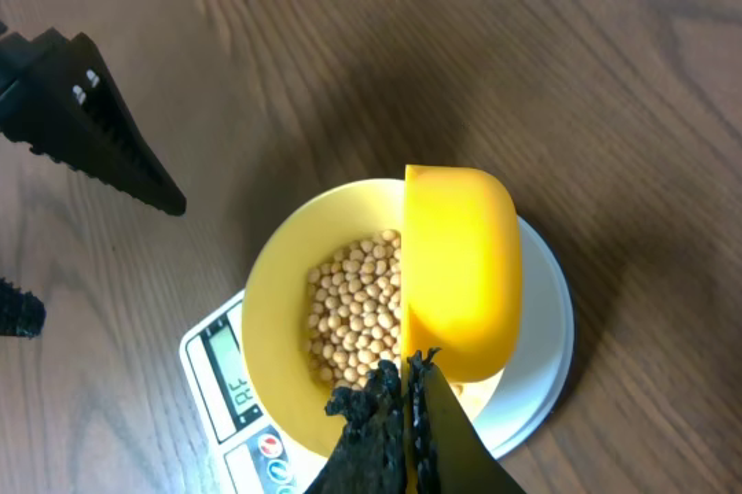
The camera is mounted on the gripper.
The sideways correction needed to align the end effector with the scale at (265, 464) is 6.9 centimetres left.
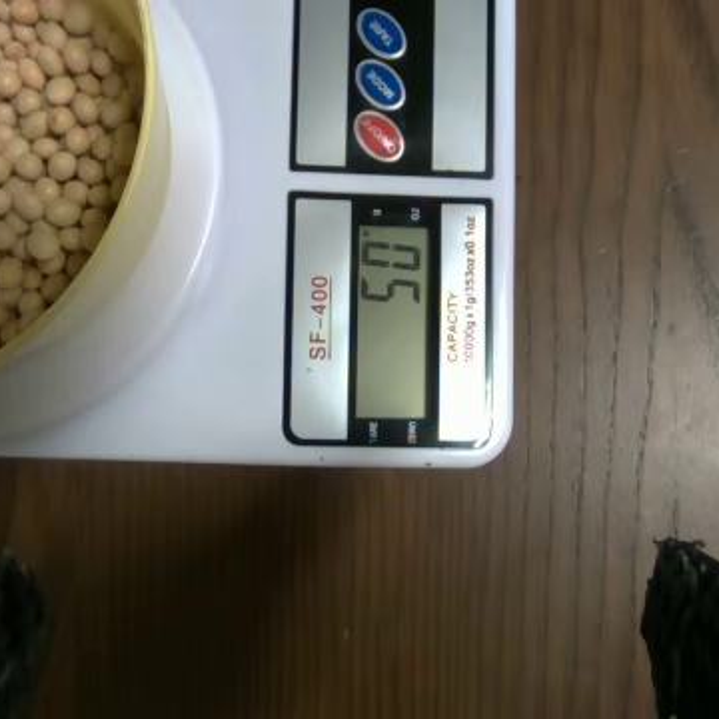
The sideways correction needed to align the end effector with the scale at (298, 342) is 1.2 centimetres left.
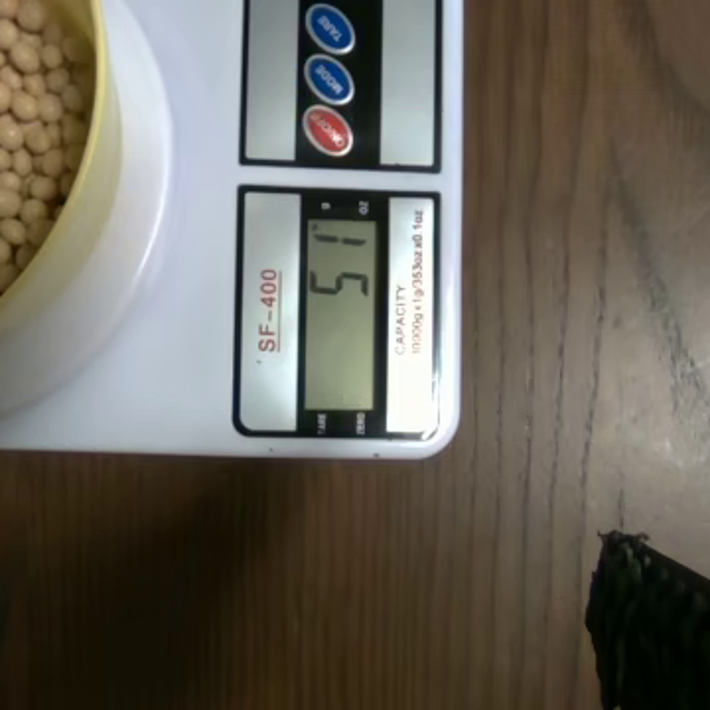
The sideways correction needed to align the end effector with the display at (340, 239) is 1.3 centimetres right.
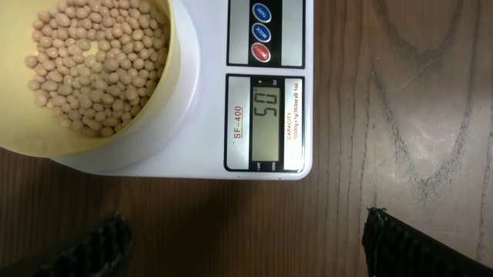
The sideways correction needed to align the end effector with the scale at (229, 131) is 1.2 centimetres left.
